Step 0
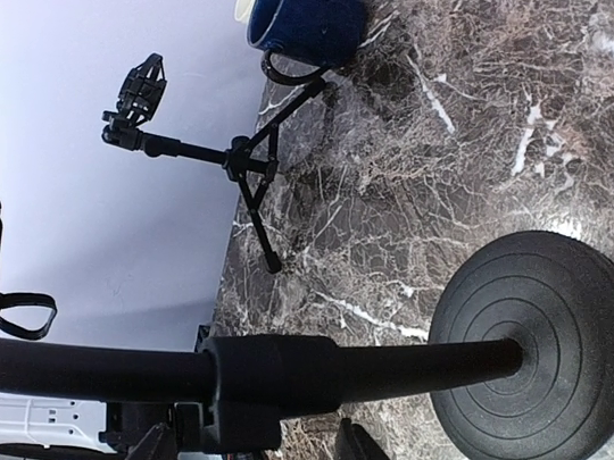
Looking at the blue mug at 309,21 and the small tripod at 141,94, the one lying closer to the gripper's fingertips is the blue mug.
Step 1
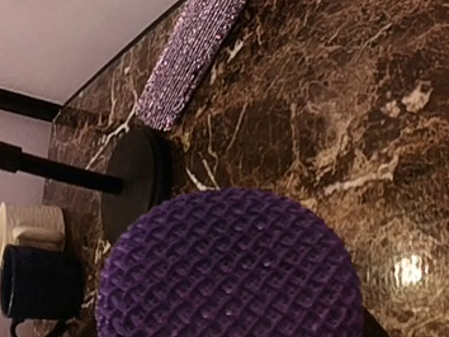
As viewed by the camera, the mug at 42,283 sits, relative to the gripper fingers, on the left.
